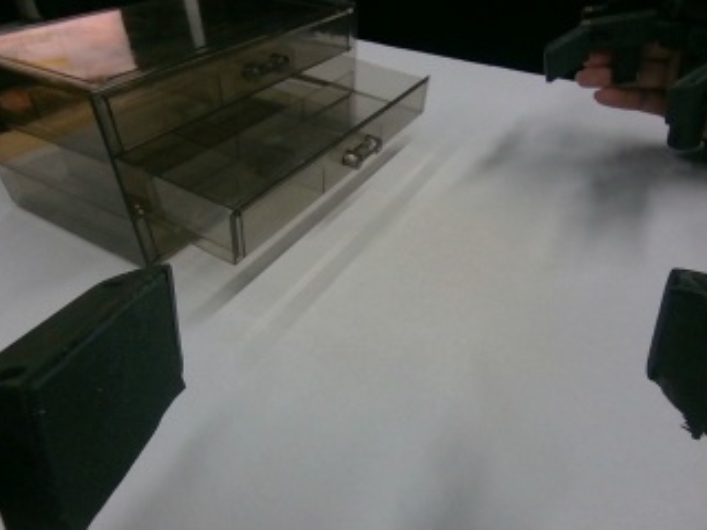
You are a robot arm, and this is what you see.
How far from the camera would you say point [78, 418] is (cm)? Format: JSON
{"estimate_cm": 6.5}
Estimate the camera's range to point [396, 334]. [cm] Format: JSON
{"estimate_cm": 25.1}
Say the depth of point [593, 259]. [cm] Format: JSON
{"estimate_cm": 30.1}
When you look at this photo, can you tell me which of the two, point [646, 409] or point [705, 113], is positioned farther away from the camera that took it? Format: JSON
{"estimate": "point [705, 113]"}
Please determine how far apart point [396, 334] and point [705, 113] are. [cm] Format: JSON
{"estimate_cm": 22.7}
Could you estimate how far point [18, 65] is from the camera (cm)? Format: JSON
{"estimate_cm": 24.2}
